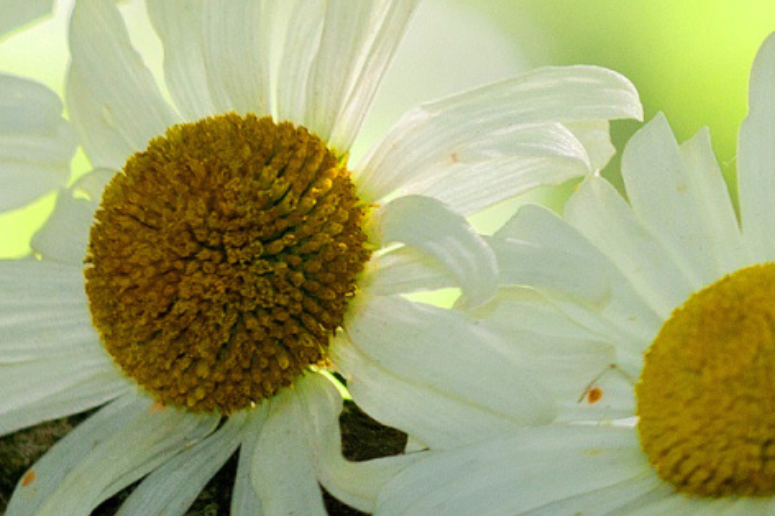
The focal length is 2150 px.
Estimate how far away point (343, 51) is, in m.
0.13
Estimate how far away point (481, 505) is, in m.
0.12
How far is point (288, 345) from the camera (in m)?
0.13
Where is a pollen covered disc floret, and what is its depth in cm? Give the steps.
Pixel: (224, 262)
Opposite edges: (151, 393), (299, 127)
Size in the image = √((299 − 151)² + (393 − 127)²) = 304 px
Actual size ≈ 1.8 cm
Distance from the camera = focal length × actual size / size in the image = 2150 × 1.8 / 304 = 12.7 cm
